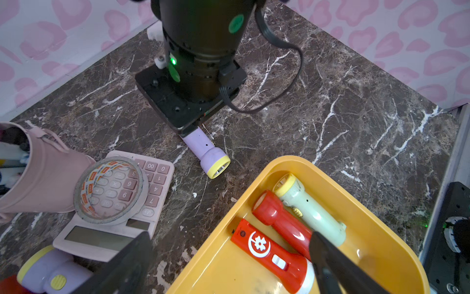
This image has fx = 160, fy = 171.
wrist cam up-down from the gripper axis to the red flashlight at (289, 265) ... 14.8 cm down
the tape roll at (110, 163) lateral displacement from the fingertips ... 18.7 cm left
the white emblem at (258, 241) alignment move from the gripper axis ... 4.0 cm right; 13.4 cm down
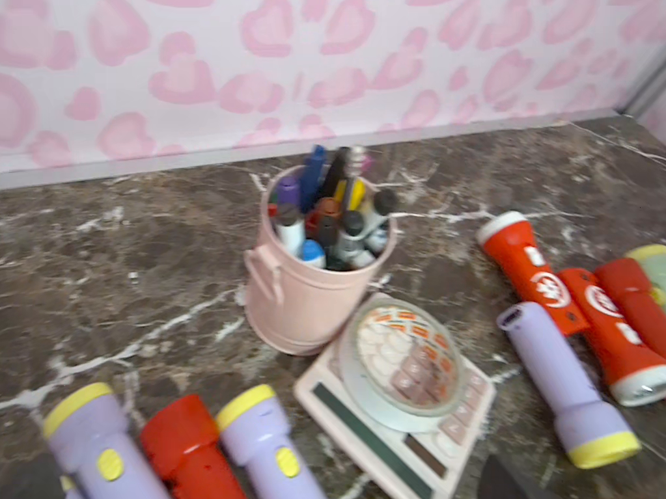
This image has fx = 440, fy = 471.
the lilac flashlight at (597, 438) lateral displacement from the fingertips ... 23.7 cm right
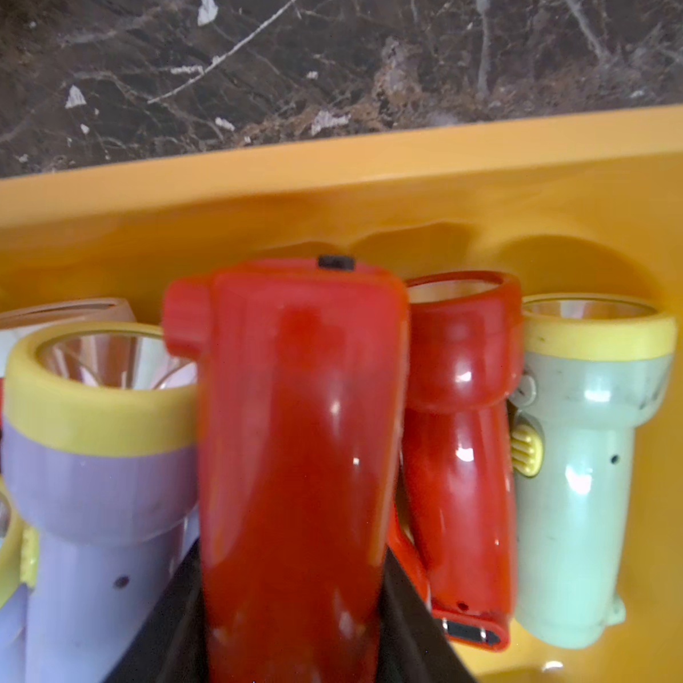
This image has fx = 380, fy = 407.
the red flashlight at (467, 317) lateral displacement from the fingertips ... 4.9 cm right
